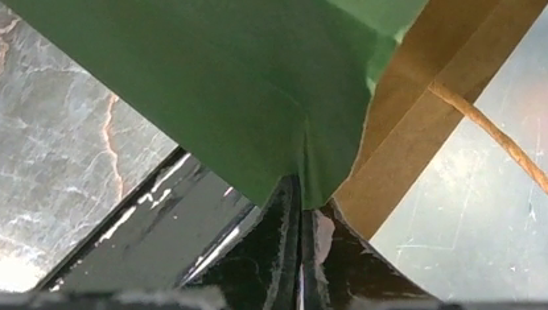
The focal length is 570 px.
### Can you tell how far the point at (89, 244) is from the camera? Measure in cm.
33.6 cm

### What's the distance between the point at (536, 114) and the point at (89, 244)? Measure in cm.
41.7 cm

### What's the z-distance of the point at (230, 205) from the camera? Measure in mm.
377 mm

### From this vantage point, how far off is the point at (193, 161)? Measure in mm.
358 mm

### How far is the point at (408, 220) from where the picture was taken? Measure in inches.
18.3 in

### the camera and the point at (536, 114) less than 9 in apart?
Nope

